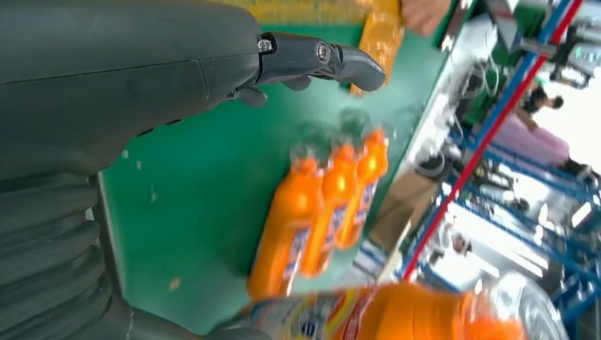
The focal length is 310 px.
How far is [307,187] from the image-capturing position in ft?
1.35
